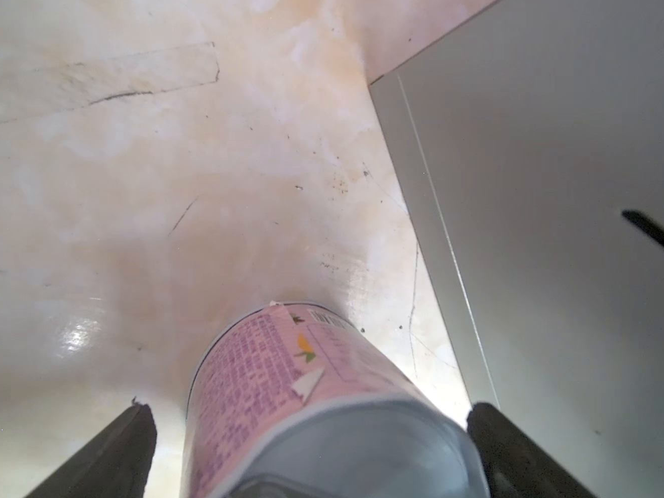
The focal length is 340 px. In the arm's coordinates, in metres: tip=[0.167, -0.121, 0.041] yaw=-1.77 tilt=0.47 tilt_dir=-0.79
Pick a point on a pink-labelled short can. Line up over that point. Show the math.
Pink-labelled short can: pixel (325, 460)
Going straight down, the gripper lands at: (302, 428)
Offset right in the picture ≈ -0.003 m
Offset up in the picture ≈ 0.011 m, ignoring height (the point only appears below the landing spot because of the viewpoint)
Picture right, in the arm's axes = (cos(yaw), sin(yaw)) = (cos(-1.77), sin(-1.77)) = (-0.198, -0.980)
Picture up, in the arm's axes = (-sin(yaw), cos(yaw)) = (0.980, -0.198)
Move = offset right × picture right + offset up × picture up = -0.003 × (-0.198, -0.980) + 0.011 × (0.980, -0.198) = (0.011, 0.001) m
Goal = tip + move = (0.167, -0.121) + (0.011, 0.001) = (0.178, -0.120) m
Distance to move = √(0.011² + 0.001²) = 0.011 m
Lined up before the move (within 0.02 m)? 0.011 < 0.02, so yes
